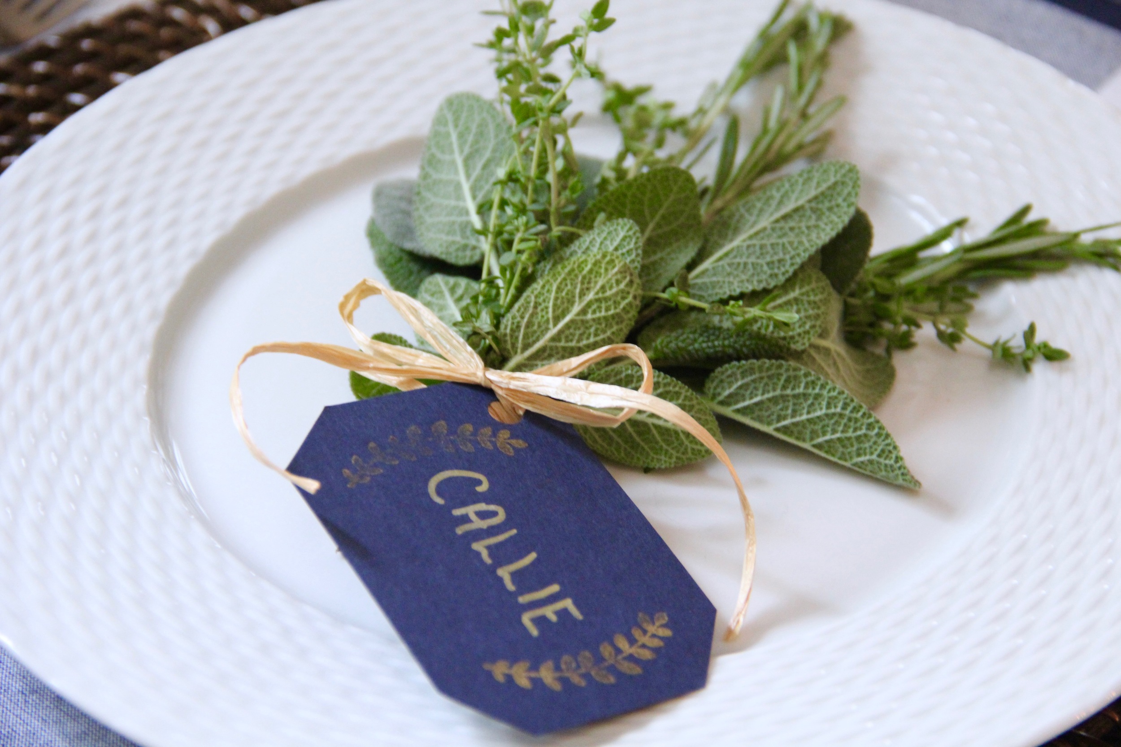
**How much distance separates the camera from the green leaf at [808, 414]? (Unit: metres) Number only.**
0.267

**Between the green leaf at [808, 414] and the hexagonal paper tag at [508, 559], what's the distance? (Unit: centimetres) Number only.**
7.5

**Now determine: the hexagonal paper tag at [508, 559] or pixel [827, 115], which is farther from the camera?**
pixel [827, 115]

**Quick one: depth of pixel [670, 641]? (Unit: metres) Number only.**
0.237

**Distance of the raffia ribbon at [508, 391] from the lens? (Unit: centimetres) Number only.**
25.9

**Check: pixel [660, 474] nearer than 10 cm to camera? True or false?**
false

